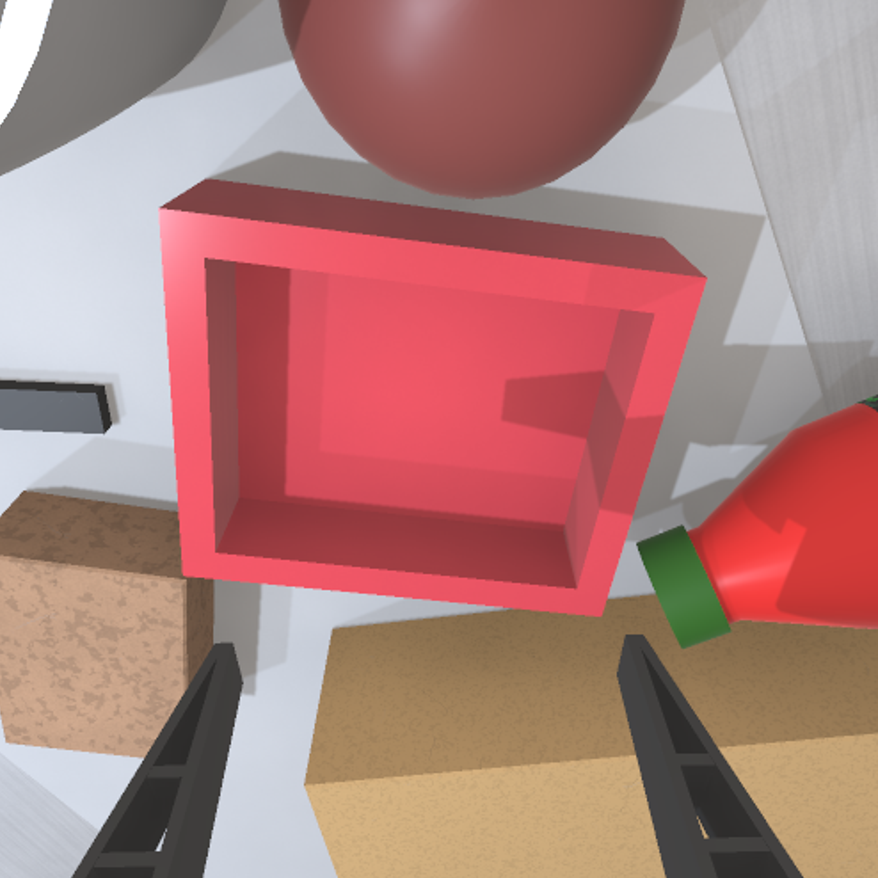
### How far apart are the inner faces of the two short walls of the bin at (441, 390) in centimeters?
9.1 cm

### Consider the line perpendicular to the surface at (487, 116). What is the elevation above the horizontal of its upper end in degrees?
56 degrees

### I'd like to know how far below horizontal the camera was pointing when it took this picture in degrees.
62 degrees

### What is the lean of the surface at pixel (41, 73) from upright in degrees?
1 degree

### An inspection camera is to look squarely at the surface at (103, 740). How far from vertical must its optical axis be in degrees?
0 degrees

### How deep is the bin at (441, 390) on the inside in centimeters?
2.5 cm

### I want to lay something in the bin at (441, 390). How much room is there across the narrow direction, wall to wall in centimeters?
7.3 cm

